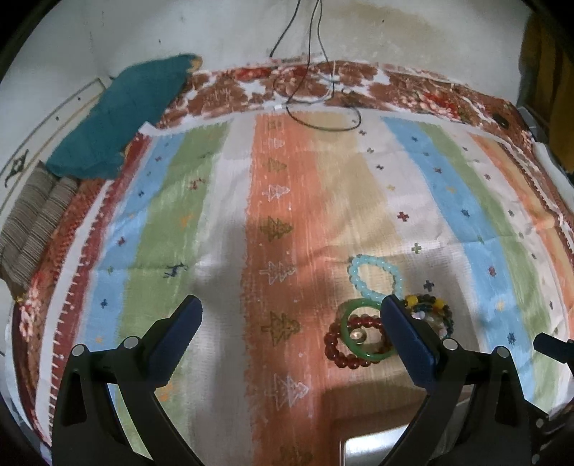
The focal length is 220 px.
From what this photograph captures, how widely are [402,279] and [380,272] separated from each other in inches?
1.23

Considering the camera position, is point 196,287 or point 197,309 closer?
point 197,309

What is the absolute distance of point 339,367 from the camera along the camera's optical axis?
192 millimetres

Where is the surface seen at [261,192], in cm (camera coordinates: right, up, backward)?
(-4.4, 6.7, -32.9)

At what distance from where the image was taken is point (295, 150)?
0.389m

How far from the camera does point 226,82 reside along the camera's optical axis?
1.938 feet

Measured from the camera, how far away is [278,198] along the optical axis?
322 millimetres

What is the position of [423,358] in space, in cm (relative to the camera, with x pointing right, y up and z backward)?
(4.9, -4.5, -6.2)

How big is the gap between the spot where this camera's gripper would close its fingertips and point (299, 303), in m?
0.111

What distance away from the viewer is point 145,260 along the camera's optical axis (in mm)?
270

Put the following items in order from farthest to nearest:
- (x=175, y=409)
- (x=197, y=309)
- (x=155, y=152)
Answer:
1. (x=155, y=152)
2. (x=175, y=409)
3. (x=197, y=309)

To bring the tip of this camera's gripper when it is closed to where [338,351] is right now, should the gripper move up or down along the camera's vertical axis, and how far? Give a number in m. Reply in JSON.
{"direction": "down", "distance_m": 0.084}

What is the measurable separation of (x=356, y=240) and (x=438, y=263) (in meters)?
0.124

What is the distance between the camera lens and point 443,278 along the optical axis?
0.239 m

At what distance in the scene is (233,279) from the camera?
250 millimetres

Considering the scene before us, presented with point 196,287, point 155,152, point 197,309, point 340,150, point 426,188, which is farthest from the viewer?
point 155,152

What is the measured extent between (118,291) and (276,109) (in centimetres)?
51.8

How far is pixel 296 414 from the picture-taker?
162 mm

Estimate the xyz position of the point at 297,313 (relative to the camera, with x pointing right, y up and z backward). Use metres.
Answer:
(0.007, -0.083, -0.227)

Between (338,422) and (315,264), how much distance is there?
7.31 inches

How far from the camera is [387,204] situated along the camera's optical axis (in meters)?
0.313

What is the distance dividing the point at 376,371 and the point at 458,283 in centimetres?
16.5

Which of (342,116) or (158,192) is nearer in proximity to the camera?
(158,192)

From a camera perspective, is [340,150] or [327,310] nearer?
[327,310]

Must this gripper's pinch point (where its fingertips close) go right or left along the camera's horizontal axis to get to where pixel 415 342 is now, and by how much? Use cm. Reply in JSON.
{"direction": "right", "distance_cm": 4.9}

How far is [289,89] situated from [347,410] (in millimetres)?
728

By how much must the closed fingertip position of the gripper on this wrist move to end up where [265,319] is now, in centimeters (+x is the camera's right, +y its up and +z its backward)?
(-2.7, -5.4, -9.2)
